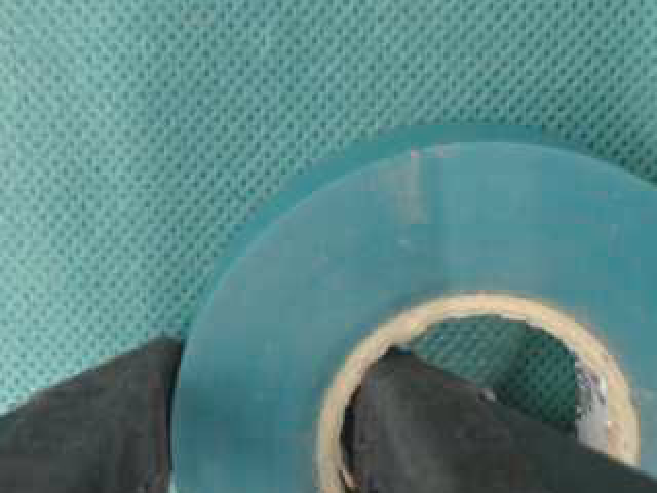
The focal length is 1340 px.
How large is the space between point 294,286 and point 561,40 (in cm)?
4.5

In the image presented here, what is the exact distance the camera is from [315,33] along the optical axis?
0.156 meters

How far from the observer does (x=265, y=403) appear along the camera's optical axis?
0.143 m

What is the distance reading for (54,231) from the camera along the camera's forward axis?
0.523 ft

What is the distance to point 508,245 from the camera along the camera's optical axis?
140 mm

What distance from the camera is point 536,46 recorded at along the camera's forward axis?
15.8 cm

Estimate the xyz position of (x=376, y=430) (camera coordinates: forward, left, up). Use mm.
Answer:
(132, -5, -18)

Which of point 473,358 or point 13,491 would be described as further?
point 473,358

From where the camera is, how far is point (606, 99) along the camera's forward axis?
0.160 m

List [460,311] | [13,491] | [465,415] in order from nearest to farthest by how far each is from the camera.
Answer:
1. [13,491]
2. [465,415]
3. [460,311]

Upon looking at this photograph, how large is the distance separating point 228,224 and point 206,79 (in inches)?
0.69

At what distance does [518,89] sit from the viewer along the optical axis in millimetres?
159

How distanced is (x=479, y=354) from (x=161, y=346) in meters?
0.038

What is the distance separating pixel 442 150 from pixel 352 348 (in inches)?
0.90

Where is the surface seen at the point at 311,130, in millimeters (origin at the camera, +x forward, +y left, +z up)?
(158, 2, 14)

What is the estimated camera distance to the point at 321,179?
144 mm

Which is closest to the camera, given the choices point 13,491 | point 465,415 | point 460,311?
point 13,491

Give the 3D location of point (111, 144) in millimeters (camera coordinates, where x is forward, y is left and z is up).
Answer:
(157, 26, 12)

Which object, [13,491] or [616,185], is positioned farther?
[616,185]

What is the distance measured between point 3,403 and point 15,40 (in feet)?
0.146

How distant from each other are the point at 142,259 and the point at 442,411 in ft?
0.172

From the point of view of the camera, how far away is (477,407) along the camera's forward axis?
0.405ft

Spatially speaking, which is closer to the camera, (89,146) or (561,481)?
(561,481)
